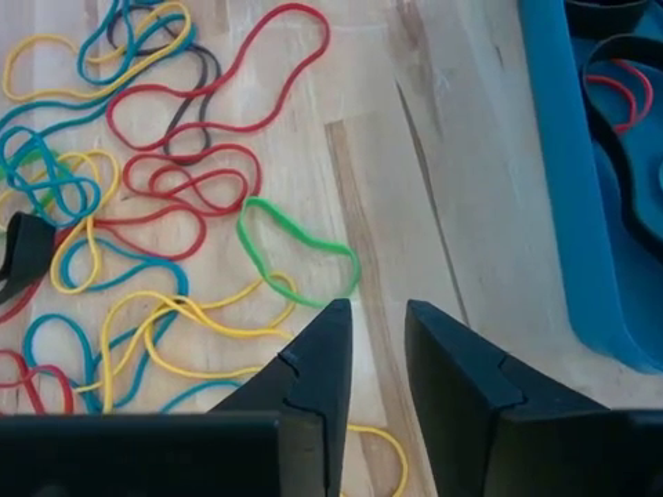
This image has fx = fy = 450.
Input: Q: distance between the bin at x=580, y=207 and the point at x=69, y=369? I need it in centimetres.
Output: That's roughly 24.7 cm.
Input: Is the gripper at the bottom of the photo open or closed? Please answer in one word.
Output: Open
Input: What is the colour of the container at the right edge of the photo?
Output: Blue
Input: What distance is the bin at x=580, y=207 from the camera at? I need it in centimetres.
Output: I'd estimate 15.7 cm.
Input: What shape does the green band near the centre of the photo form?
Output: An elongated closed loop
